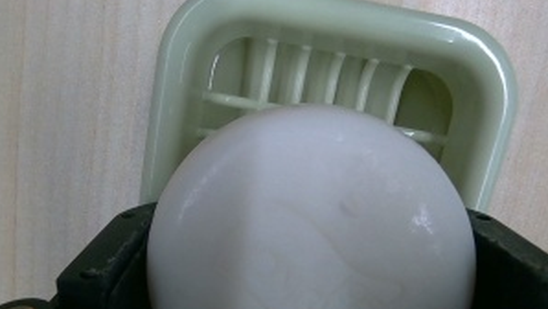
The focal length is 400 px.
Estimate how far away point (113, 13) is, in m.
0.12
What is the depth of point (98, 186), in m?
0.13
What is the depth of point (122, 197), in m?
0.13
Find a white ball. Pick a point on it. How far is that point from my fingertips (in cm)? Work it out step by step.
Where the fingertips would meet: at (301, 227), depth: about 11.2 cm
White ball: at (311, 254), depth: about 6.9 cm
Ahead = object depth - fingertip depth = 6.9 - 11.2 = -4.3 cm
Right of the fingertips: about -0.2 cm
Down from the fingertips: about 0.2 cm
Total distance = sqrt(ahead^2 + right^2 + down^2) = sqrt((-4.3)^2 + (-0.2)^2 + 0.2^2) = 4.3 cm
